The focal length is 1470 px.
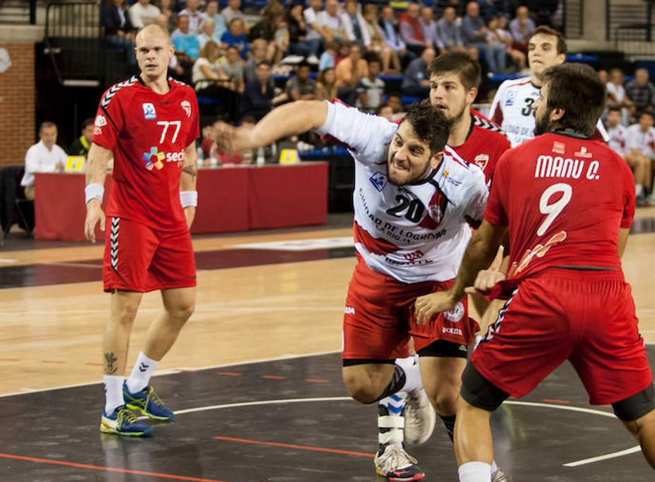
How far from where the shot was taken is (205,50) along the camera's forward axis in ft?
77.2

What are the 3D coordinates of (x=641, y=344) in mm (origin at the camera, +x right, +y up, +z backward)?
(1240, -411, -5807)

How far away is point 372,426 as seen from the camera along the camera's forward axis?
330 inches

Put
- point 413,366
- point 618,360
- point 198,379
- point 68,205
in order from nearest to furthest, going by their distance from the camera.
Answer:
1. point 618,360
2. point 413,366
3. point 198,379
4. point 68,205

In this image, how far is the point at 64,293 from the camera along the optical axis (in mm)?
14413

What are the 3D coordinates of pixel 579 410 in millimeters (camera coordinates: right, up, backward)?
(1508, -1012, -8786)

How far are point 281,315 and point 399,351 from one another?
19.5ft

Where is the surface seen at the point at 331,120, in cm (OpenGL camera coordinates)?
(1, 51, -616)

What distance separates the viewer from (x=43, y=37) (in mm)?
23568

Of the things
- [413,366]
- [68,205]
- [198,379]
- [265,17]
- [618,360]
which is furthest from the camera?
[265,17]

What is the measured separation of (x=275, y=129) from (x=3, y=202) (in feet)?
49.7

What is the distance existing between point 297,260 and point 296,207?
15.5 feet

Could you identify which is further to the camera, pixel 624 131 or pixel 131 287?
pixel 624 131

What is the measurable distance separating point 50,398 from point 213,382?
113cm

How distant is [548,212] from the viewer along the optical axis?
18.7 feet

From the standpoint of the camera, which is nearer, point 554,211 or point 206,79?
point 554,211

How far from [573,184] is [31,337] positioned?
23.0 feet

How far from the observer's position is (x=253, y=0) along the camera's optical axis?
27451mm

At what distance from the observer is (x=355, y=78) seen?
24.6 m

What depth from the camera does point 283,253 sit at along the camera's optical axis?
18187 mm

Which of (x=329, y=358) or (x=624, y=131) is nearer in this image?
(x=329, y=358)

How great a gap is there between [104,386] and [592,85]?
3902mm

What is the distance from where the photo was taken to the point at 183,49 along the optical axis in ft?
76.8
